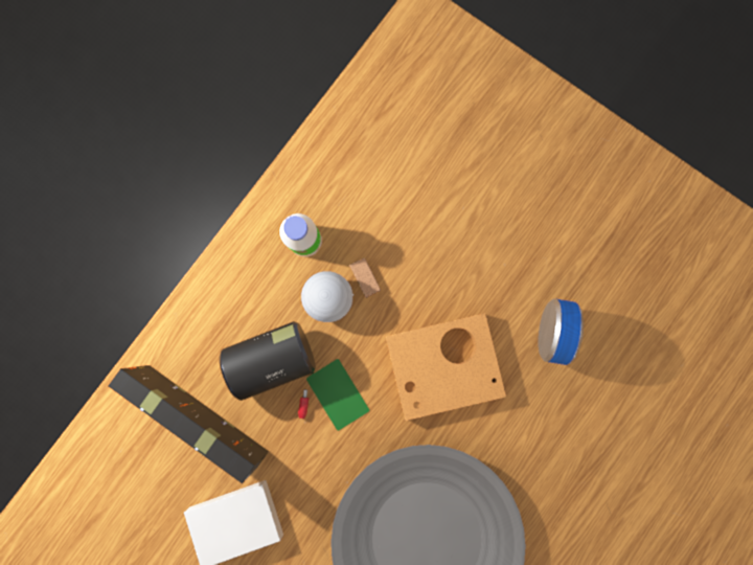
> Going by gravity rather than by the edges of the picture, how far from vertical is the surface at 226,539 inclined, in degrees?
90
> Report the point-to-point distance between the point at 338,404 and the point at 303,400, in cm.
4.9
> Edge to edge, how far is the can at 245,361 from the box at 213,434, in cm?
4.2
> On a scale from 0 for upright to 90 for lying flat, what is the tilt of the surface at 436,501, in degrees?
90
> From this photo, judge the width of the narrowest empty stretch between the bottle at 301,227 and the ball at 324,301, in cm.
3.3
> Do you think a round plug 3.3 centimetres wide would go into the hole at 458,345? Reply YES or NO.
YES.
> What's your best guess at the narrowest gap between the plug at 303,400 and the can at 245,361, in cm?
2.5
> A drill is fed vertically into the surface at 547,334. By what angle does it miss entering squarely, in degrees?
90
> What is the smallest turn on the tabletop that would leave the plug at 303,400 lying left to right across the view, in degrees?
83
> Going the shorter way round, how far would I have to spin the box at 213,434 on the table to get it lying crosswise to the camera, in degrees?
35
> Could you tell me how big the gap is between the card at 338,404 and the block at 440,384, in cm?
4.5
